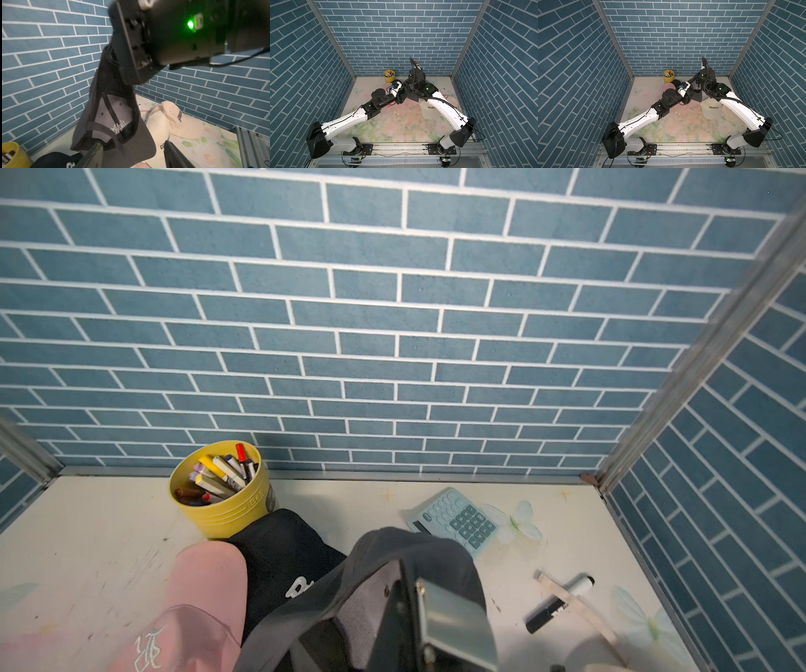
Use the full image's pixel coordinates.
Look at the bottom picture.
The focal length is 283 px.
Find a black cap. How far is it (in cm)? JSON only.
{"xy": [283, 551], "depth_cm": 39.9}
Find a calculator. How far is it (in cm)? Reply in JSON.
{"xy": [456, 522], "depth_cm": 53.8}
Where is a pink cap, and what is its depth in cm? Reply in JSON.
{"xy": [204, 587], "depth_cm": 36.1}
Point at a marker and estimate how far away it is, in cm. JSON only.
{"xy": [559, 604], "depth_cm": 46.4}
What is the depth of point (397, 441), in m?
0.593
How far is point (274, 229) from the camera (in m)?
0.354
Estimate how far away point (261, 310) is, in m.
0.417
